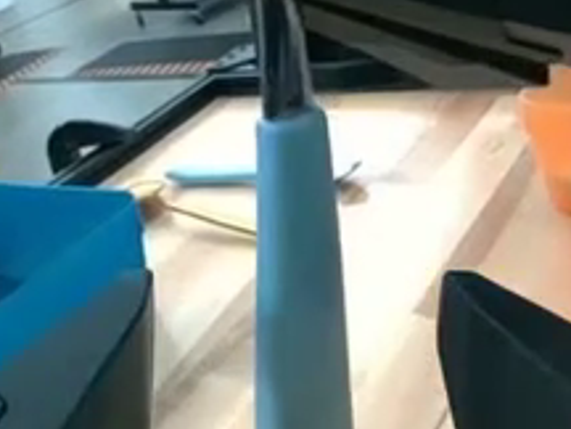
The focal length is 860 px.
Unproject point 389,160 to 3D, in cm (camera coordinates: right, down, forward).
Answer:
(6.9, -3.7, 58.6)

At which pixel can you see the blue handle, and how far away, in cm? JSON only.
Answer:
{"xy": [289, 189], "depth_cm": 10.1}

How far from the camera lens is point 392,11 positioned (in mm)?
96

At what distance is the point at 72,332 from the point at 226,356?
0.354 meters

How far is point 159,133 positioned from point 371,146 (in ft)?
0.681

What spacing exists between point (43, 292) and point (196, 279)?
0.118 meters

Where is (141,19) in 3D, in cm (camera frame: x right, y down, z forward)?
(-85.2, -114.0, 491.3)

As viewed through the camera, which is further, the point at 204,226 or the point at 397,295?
the point at 204,226

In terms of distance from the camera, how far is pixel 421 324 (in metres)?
0.418

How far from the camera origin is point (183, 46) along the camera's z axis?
4.172 m

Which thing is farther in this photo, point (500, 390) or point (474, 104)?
point (474, 104)

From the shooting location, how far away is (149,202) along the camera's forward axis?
0.616 m

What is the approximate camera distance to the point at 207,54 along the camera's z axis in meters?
3.976

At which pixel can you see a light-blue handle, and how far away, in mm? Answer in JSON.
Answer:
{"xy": [305, 366], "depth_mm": 110}

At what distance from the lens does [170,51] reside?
413.2 centimetres

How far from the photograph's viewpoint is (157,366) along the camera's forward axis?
1.433ft

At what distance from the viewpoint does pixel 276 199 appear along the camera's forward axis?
0.102 metres

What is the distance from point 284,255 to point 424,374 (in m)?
0.293
